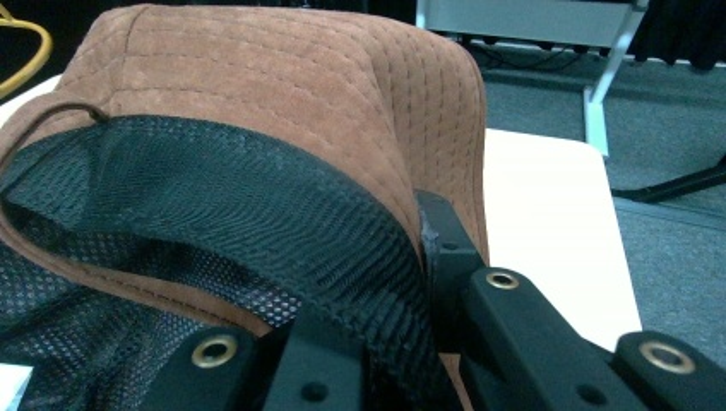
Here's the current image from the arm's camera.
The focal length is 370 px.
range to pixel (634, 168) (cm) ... 128.2
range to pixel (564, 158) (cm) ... 41.4
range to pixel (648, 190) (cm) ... 113.5
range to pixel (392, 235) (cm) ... 7.7
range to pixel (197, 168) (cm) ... 7.8
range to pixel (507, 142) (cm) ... 43.5
